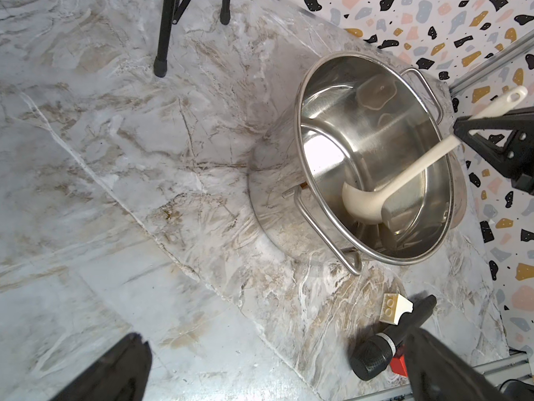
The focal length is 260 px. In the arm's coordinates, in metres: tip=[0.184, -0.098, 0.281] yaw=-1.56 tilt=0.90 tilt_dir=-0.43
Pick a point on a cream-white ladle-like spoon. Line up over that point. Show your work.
Cream-white ladle-like spoon: at (364, 204)
Where the gripper would land: (174, 306)
Gap right in the image ≈ 0.267 m
Gap up in the image ≈ 0.139 m
Image right, in the arm's axes = (cos(yaw), sin(yaw)) = (cos(-1.56), sin(-1.56)) = (0.011, -1.000)
Image up, in the arm's axes = (-sin(yaw), cos(yaw)) = (1.000, 0.011)
Move = gap right * image right + gap up * image up = 0.267 * (0.011, -1.000) + 0.139 * (1.000, 0.011) = (0.142, -0.265) m
Target = tip + move = (0.184, -0.098) + (0.142, -0.265) = (0.326, -0.363) m
Length of the move = sqrt(0.142^2 + (-0.265)^2) = 0.301 m
Lined up to begin with (within 0.02 m)? 0.301 >= 0.02, so no
